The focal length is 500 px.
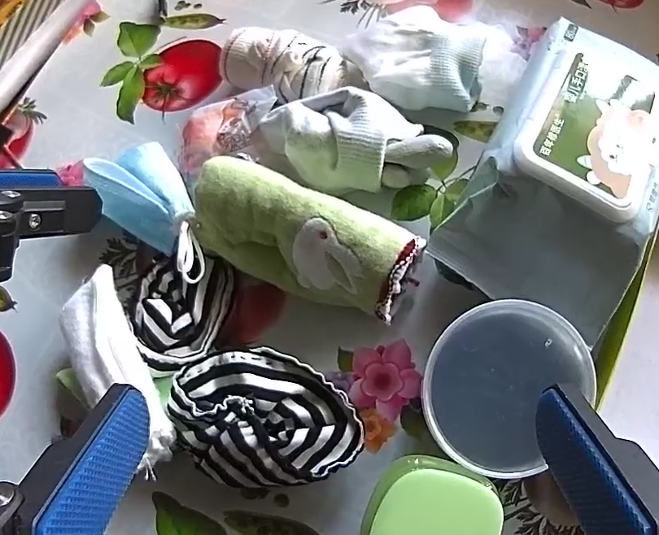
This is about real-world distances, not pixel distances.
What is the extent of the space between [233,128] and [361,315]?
0.124m

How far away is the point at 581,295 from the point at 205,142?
0.211 meters

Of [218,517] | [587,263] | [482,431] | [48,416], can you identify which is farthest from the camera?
[48,416]

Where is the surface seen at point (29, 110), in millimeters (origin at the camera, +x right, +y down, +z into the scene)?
(-246, -125, 342)

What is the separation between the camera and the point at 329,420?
0.742 ft

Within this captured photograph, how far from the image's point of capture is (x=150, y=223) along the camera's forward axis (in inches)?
10.12

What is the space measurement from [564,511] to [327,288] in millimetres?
165

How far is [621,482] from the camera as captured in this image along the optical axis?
77 millimetres

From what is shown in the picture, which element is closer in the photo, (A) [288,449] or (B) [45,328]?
(A) [288,449]

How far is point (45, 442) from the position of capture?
25.3cm

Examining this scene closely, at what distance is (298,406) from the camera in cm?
22.4

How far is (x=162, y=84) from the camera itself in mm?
328

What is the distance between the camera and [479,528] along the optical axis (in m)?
0.162

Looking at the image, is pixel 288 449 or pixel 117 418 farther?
pixel 288 449

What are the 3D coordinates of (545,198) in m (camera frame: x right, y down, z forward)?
(0.094, -0.029, 0.202)

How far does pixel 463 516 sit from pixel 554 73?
0.207m

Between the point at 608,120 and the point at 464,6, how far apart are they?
17.3 centimetres

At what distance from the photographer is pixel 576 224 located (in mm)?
200

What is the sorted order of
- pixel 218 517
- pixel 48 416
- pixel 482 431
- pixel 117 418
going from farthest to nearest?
pixel 48 416, pixel 218 517, pixel 482 431, pixel 117 418

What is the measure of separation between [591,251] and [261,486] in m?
0.183

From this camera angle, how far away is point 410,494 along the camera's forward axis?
0.170 meters

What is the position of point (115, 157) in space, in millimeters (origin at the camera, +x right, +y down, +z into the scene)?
(-146, -74, 313)
